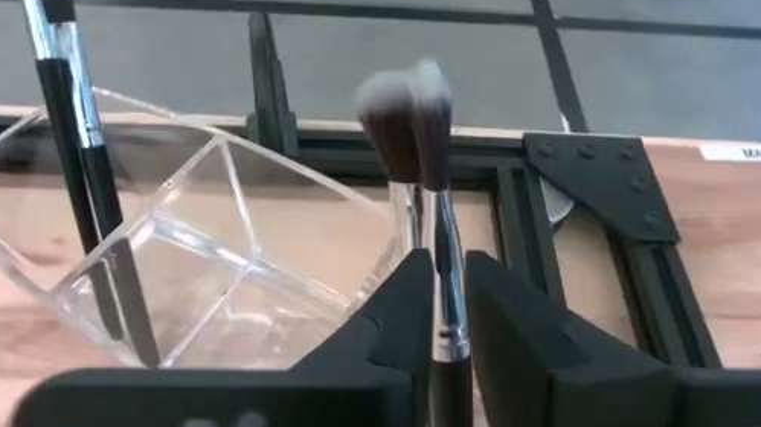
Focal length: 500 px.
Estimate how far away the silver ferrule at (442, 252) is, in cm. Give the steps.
Actual size: about 3.8 cm
Edges: (436, 193), (453, 360)
Size in pixels = sqrt((453 - 436)^2 + (360 - 193)^2) = 168 px
Depth = focal length * actual size / size in pixels = 500 * 3.8 / 168 = 11.3 cm
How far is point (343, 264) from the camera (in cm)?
21.9
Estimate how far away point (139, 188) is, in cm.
23.7
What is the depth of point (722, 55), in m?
1.75
